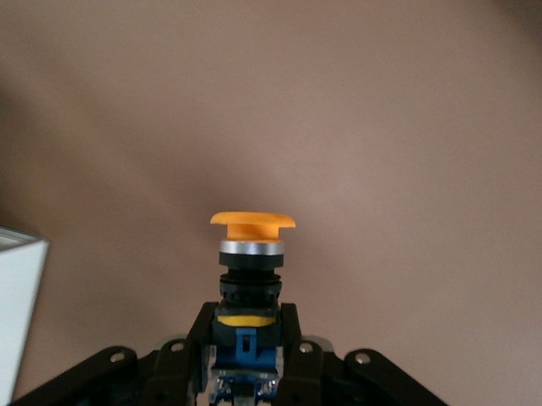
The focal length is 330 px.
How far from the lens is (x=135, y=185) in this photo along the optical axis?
389 millimetres

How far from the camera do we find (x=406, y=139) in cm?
36.9

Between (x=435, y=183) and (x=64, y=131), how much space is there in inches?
17.26

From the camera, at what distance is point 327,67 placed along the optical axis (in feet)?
1.197

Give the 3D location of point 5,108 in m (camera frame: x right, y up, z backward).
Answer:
(-0.319, 0.114, -0.387)

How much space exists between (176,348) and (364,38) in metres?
0.365

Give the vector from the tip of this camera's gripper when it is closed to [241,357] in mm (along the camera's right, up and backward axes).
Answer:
(-2, -2, 33)

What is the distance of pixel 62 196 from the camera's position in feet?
1.296

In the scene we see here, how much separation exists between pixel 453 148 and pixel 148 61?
36.1 cm

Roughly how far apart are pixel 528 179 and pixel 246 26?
1.185ft

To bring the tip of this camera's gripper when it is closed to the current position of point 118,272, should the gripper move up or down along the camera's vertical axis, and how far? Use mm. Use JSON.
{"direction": "down", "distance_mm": 25}

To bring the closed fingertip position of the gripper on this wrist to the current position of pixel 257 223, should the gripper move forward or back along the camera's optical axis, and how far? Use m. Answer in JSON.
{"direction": "back", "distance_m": 0.024}

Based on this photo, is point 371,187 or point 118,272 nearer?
point 371,187

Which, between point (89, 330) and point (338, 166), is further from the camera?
point (89, 330)

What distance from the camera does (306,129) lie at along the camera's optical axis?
0.373 metres

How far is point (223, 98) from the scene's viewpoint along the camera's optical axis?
14.73 inches

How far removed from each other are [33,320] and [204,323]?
15.85 inches

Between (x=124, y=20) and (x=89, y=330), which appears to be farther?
(x=89, y=330)

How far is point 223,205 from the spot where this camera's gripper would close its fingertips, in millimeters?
235

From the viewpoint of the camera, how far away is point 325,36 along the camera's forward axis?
0.362 m

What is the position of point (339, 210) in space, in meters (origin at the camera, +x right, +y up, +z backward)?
(0.077, -0.007, -0.381)

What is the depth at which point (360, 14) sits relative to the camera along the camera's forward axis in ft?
1.173

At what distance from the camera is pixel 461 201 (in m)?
0.373

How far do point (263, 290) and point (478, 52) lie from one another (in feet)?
1.232

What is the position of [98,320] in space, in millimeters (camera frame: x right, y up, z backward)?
(-220, -147, -409)
